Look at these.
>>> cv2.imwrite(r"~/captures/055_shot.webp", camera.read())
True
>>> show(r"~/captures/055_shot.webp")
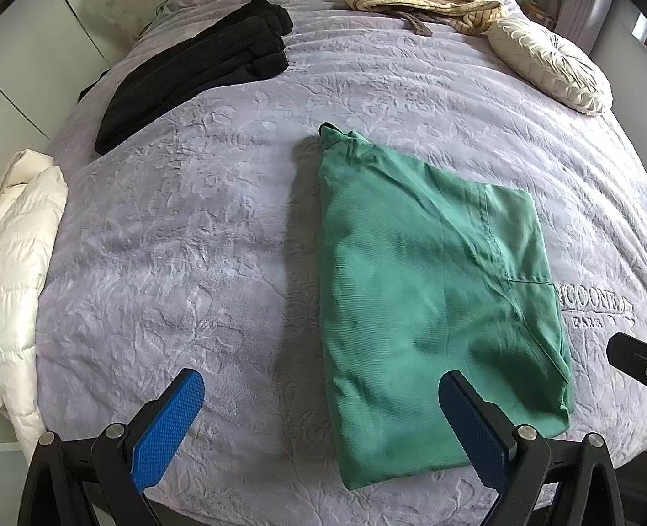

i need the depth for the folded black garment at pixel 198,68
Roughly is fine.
Roughly 38 cm from the viewpoint.
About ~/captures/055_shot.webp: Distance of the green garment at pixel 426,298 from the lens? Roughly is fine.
That's 22 cm.
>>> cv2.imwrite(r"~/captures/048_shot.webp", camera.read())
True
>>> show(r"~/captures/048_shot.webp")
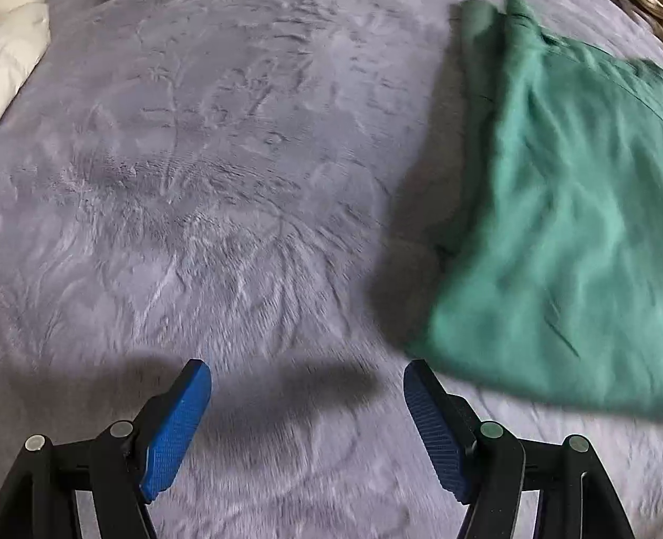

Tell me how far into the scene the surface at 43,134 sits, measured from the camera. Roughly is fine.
The surface at 43,134 sits about 16 cm away.
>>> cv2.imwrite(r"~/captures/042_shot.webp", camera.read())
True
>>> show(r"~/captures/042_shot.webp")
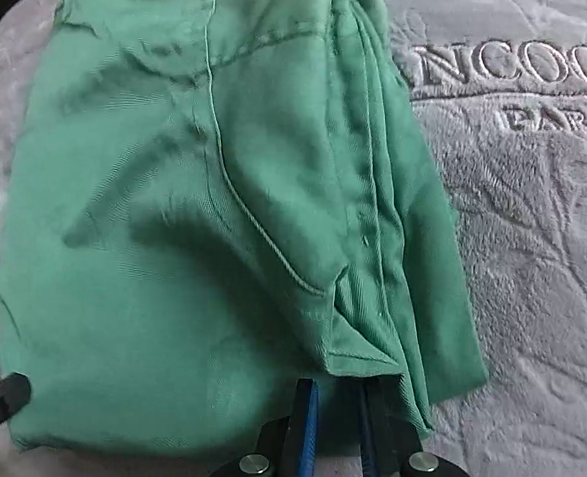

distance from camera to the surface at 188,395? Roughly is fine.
Around 13 cm.
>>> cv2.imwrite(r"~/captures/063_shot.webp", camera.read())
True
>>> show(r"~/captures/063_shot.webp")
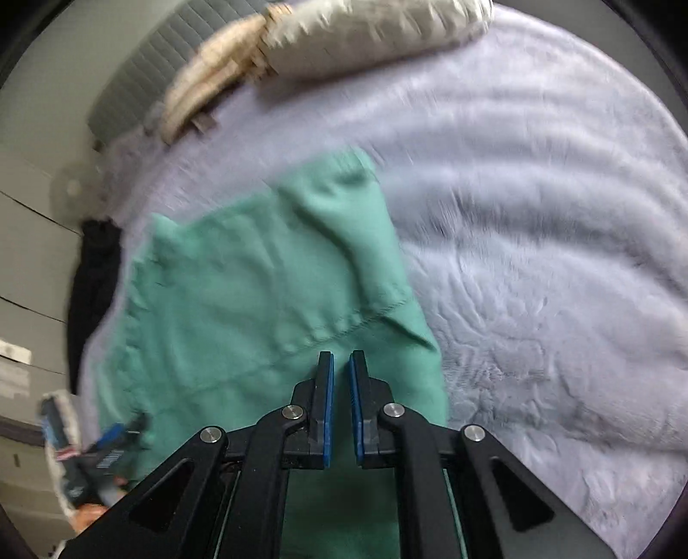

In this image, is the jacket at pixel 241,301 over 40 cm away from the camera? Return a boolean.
false
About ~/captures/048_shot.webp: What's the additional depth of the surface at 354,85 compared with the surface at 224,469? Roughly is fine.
5 cm.
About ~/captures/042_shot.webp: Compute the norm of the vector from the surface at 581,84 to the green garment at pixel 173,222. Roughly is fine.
approx 19 cm
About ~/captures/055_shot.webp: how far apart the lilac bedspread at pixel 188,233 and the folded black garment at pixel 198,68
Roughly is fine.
Best guess: 33 cm.
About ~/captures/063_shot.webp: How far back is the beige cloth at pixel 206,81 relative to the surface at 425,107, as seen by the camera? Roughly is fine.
That's about 23 cm.
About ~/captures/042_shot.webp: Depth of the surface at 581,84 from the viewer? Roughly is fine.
Roughly 12 cm.
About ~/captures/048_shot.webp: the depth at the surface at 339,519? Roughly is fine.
12 cm, roughly.
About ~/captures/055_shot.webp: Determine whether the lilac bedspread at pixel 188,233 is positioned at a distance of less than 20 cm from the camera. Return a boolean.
false
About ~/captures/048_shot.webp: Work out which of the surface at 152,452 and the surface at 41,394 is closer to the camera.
Pretty sure it's the surface at 152,452.
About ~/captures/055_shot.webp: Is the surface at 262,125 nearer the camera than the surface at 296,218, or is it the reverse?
The surface at 296,218 is nearer.
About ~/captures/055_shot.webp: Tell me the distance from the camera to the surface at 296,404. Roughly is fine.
Roughly 23 cm from the viewpoint.
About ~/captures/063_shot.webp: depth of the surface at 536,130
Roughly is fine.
Its depth is about 11 cm.
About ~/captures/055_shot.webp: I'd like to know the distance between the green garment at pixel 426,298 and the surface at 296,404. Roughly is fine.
I get 15 cm.
